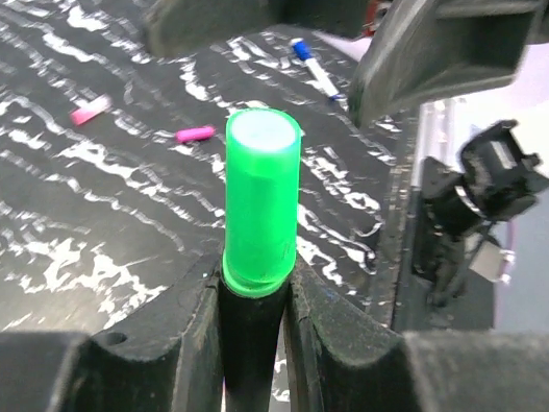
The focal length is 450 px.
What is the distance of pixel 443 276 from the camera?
51.5cm

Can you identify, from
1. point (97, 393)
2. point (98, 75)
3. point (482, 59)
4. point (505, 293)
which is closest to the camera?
point (97, 393)

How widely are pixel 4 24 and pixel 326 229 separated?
1.307ft

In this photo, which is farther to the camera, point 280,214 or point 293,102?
point 293,102

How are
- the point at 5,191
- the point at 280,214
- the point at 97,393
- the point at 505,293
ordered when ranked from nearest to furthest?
the point at 97,393, the point at 280,214, the point at 5,191, the point at 505,293

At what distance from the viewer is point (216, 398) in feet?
0.382

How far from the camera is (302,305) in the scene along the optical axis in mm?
95

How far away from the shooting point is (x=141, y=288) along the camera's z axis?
0.368 meters

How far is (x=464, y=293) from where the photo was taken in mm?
522

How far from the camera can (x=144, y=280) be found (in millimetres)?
372

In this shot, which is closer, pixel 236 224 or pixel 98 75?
pixel 236 224

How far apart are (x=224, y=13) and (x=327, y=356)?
0.131 metres

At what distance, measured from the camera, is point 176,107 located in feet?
1.606

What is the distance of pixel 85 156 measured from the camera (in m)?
0.410

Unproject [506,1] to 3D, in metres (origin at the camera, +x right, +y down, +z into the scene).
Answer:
(0.069, -0.061, 0.134)

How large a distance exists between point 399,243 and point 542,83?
1.312 ft

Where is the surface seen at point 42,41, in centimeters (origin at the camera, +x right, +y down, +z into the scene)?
(-24.4, -17.3, 46.0)

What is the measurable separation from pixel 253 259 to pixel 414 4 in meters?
0.069

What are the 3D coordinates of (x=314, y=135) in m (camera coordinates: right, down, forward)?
(0.049, -0.088, 0.563)

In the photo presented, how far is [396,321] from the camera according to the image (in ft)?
1.524

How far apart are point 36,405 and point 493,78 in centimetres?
15.0

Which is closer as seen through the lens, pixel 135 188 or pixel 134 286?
pixel 134 286

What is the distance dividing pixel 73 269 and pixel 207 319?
297 mm
